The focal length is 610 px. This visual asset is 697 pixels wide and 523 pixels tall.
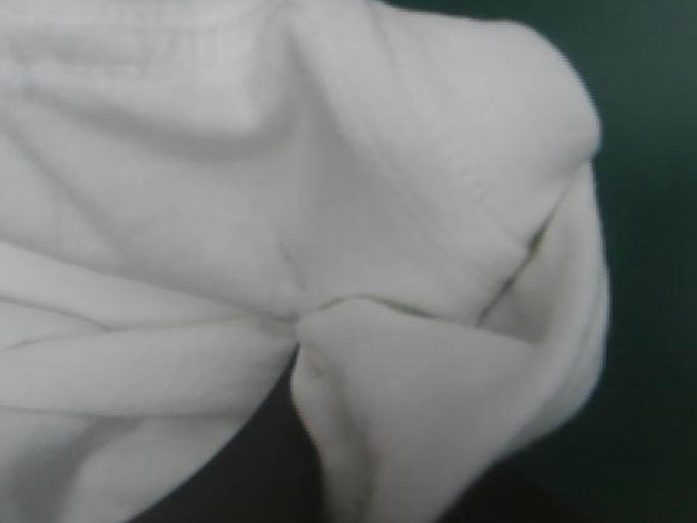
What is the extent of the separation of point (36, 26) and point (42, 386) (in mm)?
71

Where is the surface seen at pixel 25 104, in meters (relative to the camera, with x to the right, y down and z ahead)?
(-0.064, -0.031, 0.122)

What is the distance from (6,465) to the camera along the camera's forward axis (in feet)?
0.418

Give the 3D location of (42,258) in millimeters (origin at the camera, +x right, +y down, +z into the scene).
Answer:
(-65, -1, 132)

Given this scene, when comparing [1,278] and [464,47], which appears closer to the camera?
[464,47]

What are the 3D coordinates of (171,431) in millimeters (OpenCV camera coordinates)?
(-36, 35, 128)

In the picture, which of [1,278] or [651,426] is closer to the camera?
[651,426]

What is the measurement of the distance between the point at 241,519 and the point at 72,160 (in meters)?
0.086

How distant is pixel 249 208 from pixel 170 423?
0.047 meters

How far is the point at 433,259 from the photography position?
0.341 ft

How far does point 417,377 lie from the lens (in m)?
0.089

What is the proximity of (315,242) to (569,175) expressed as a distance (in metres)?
0.046

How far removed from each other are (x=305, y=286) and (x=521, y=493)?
0.189ft

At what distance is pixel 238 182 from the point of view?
0.390 ft

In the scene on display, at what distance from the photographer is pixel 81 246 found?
5.06 inches

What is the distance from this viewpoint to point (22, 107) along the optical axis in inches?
4.81

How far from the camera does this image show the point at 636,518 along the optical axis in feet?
0.349

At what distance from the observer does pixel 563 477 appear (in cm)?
11.0

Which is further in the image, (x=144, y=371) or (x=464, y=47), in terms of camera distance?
(x=144, y=371)

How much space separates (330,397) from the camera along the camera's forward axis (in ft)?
0.311

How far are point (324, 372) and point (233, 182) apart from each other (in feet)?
0.138
